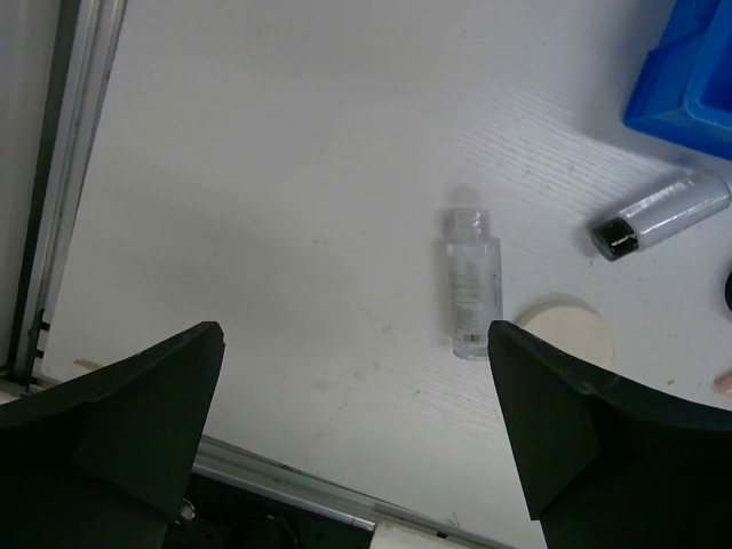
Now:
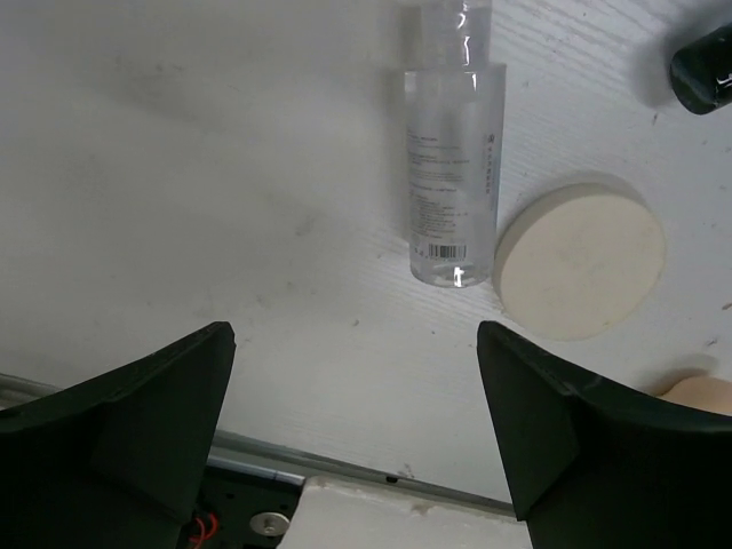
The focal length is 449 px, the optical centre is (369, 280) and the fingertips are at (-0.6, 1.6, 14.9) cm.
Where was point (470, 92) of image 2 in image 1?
[482, 253]
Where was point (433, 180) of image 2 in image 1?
[464, 298]
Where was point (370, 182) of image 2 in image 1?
[427, 300]
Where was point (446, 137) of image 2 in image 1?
[470, 275]
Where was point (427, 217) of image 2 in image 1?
[462, 318]
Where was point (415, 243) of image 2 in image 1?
[455, 334]
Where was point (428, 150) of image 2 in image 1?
[461, 282]
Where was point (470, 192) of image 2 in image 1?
[485, 304]
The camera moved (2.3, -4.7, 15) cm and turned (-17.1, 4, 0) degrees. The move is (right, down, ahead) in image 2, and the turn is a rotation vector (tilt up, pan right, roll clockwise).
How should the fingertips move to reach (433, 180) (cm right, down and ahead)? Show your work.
In image 1: (464, 298)
Lens distortion: small
Corrected for the turn = (464, 298) rotated by (17.1, -4, 0) degrees = (434, 162)
Shift in y = 162 − 180 = -18 px
Pixels from centre = 162 − 280 = -118 px
Depth = (focal length × move down − pixels from centre × move ahead) / shift = (449 × (-4.7) − (-118) × 15) / (-18) = (-2110.3 − (-1770)) / (-18) = -340.3 / (-18) = 18.9 cm
Right of the camera = (x − centre x) × depth / focal length = (433 − 369) × 18.9 / 449 = 2.7 cm
Down from the camera = (y − centre y) × depth / focal length = (180 − 280) × 18.9 / 449 = -4.2 cm
Offset = (right, down, depth) − fingertips = (2.7, -4.2, 18.9) − (-0.6, 1.6, 14.9) = (3.3, -5.8, 4.0) cm
If I closed now, would that point be between the fingertips? no
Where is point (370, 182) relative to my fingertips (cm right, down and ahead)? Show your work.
In image 1: (427, 300)
Lens distortion: small, but the point shifts too little to triangulate reliably
Depth by eye ≈ 22.2 cm
Right of the camera = (x − centre x) × depth / focal length = (370 − 369) × 22.2 / 449 = 0.0 cm
Down from the camera = (y − centre y) × depth / focal length = (182 − 280) × 22.2 / 449 = -4.8 cm
Offset = (right, down, depth) − fingertips = (0.0, -4.8, 22.2) − (-0.6, 1.6, 14.9) = (0.6, -6.4, 7.3) cm
If I closed now, would that point be between the fingertips? no
